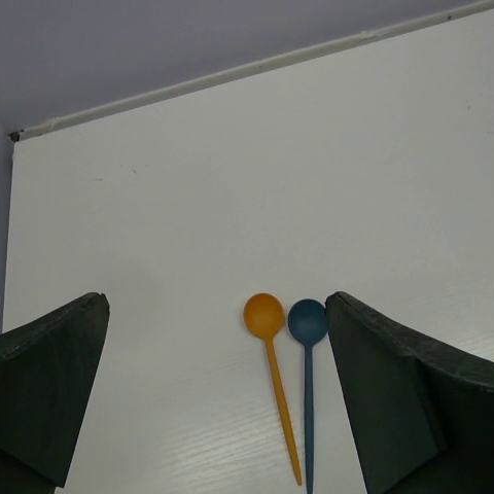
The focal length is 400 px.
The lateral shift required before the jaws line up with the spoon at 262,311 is 40 mm right.
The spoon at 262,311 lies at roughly 420 mm from the camera.
